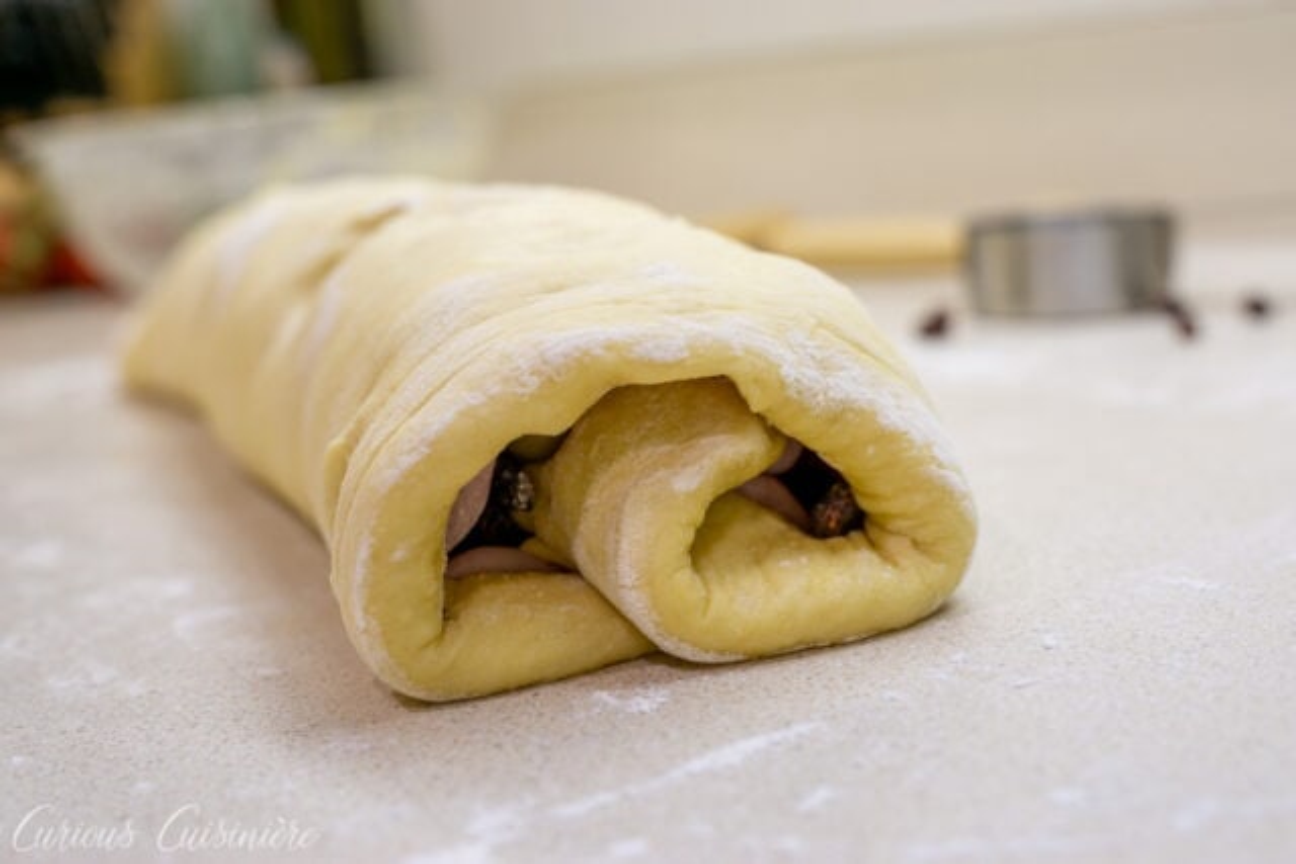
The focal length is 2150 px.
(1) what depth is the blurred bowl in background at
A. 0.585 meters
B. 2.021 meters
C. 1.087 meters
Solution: C
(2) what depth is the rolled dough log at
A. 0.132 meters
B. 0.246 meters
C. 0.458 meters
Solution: C
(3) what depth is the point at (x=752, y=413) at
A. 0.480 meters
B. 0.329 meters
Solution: A
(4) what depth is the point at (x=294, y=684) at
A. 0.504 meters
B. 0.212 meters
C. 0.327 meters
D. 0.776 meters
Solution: A
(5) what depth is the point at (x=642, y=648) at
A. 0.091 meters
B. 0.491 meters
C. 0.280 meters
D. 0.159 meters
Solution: B
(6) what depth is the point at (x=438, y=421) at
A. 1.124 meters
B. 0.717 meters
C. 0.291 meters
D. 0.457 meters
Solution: D
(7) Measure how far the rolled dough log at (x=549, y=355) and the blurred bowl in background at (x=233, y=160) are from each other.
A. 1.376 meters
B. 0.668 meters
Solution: B
